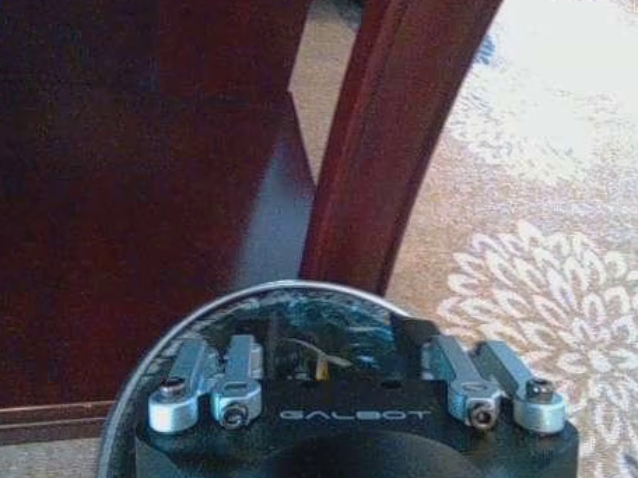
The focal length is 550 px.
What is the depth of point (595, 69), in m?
1.269
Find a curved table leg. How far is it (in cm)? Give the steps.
Location: (427, 48)
Edges: (358, 35), (463, 82)
Apparent size = √((463 - 358)² + (82 - 35)²) = 115 px
True size ≈ 7.0 cm
Depth = focal length × true size / apparent size = 550 × 7.0 / 115 = 33.5 cm
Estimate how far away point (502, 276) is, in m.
0.753
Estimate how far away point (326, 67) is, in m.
0.958
